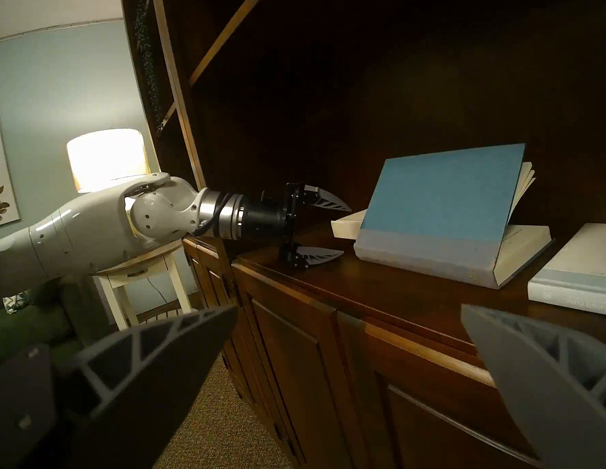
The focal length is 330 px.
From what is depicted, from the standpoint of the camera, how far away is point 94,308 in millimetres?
2031

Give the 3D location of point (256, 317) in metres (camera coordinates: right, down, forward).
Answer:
(-0.103, 0.179, 0.729)

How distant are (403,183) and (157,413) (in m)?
0.463

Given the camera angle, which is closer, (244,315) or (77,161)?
(244,315)

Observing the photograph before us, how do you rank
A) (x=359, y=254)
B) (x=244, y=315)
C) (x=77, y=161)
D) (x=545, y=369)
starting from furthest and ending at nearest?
(x=77, y=161)
(x=244, y=315)
(x=359, y=254)
(x=545, y=369)

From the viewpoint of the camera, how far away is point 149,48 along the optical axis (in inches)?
46.19

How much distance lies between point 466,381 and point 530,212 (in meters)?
0.316

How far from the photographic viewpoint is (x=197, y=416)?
1.431 meters

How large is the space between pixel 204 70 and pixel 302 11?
25.5 cm

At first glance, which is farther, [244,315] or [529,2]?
[244,315]

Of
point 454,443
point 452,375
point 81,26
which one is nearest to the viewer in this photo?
point 452,375

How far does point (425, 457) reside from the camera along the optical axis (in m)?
0.345

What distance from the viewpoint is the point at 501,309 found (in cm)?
29.4

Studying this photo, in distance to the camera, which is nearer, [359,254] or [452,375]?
[452,375]

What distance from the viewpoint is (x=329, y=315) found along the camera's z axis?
0.426 meters

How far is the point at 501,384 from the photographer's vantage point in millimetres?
81

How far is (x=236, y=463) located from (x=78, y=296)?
1.319 meters

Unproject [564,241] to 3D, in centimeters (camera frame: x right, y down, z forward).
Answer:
(33.1, 1.1, 36.5)

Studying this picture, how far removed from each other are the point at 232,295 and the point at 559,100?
2.540ft

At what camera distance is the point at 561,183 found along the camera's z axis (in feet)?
1.275

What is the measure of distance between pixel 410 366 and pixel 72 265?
49.2 cm

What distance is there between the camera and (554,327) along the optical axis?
0.242 feet

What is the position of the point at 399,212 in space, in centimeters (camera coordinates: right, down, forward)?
(13.8, -3.1, 46.8)
